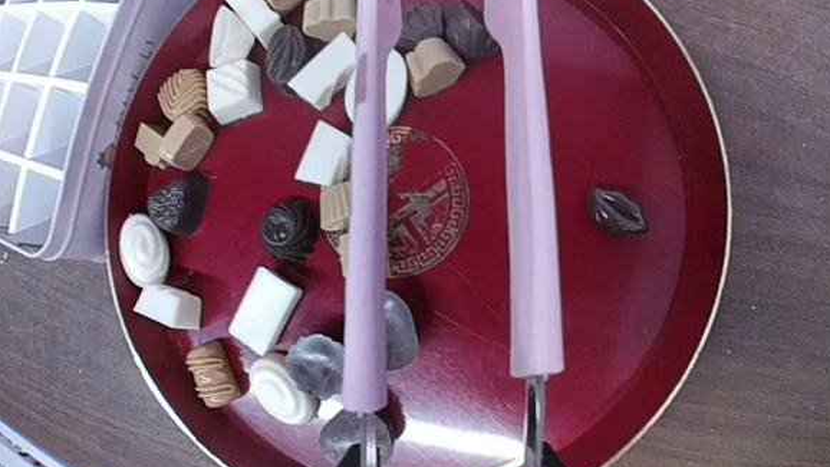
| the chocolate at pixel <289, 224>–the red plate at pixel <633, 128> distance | 0.165 metres |
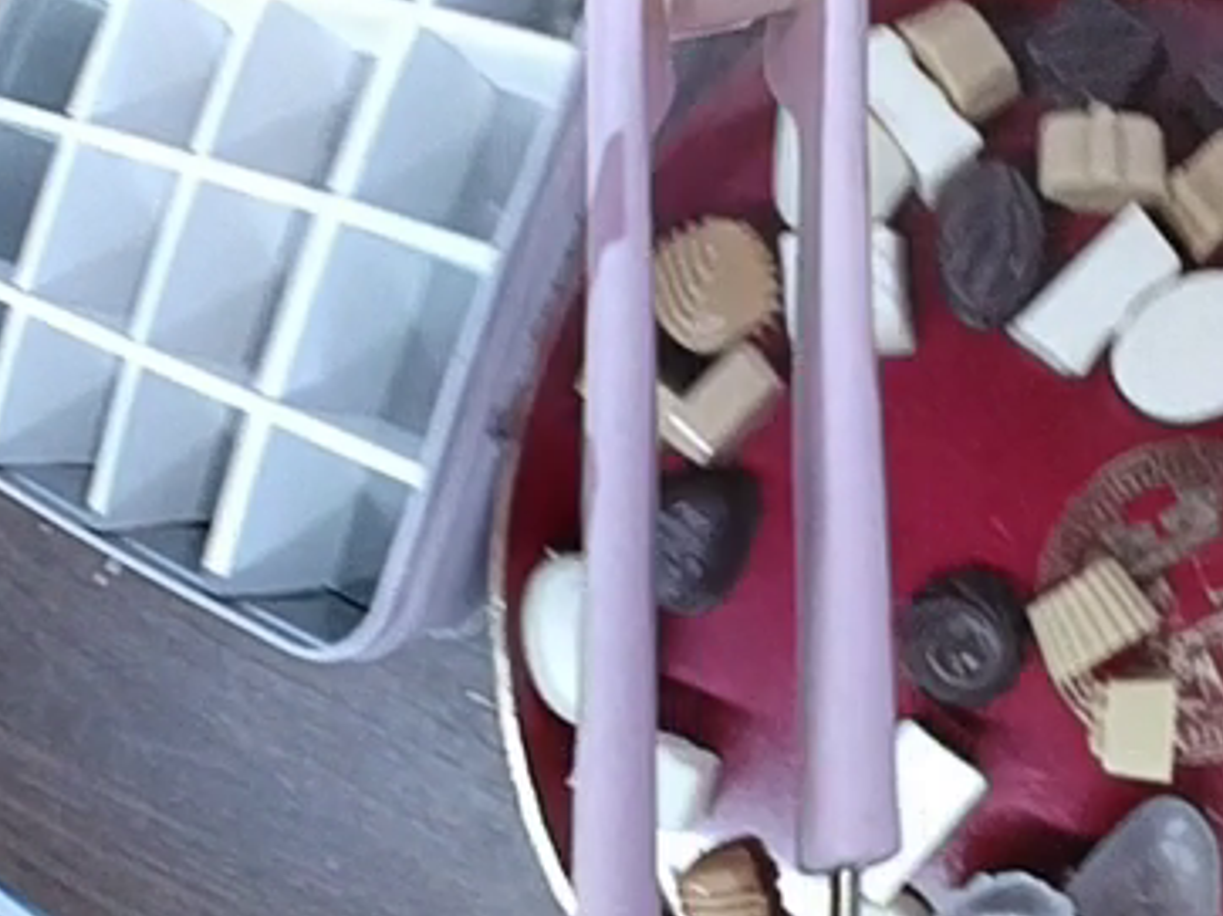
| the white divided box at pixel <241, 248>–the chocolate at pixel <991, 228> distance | 0.179 metres |
